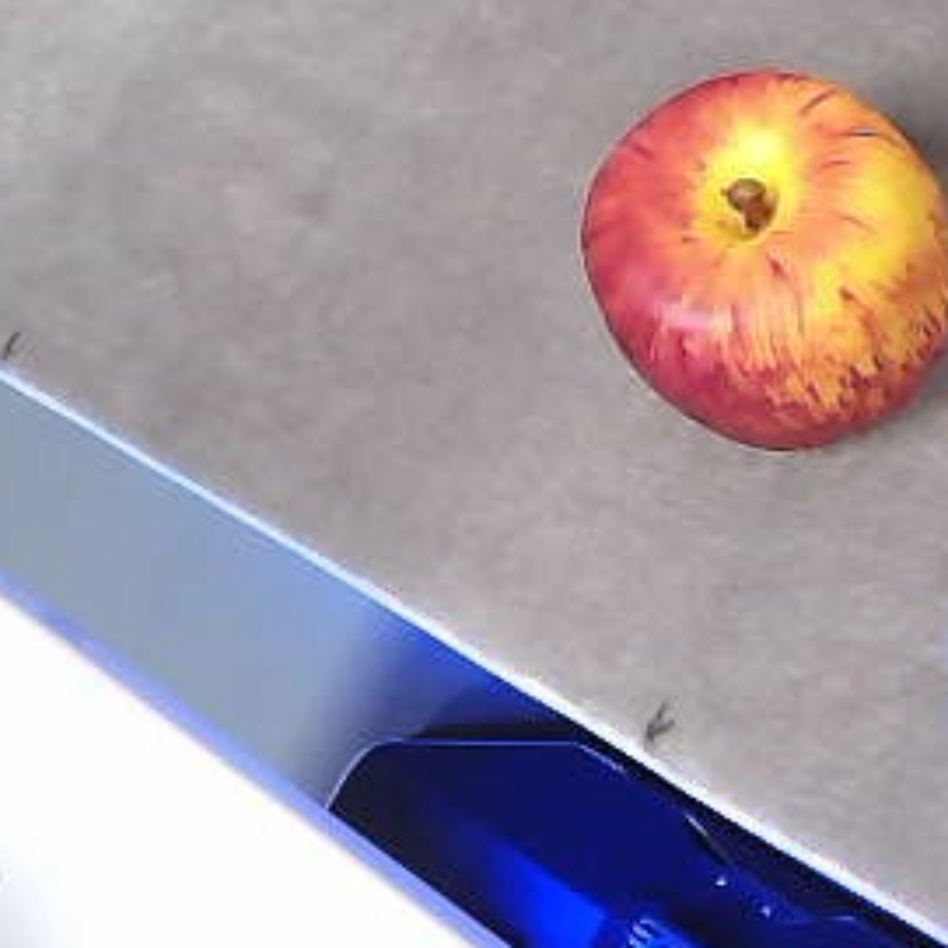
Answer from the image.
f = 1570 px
> width of the apple in millimeters?
76 millimetres
